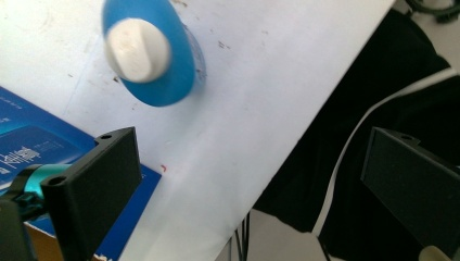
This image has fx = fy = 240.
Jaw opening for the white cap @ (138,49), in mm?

From the image, the width of the white cap @ (138,49) is estimated at 32 mm.

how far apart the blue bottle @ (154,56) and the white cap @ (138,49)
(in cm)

The blue bottle @ (154,56) and the white cap @ (138,49) are 0.8 cm apart.

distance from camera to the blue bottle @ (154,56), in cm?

The blue bottle @ (154,56) sits 11.8 cm from the camera.

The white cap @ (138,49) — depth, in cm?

The white cap @ (138,49) sits 11.4 cm from the camera.

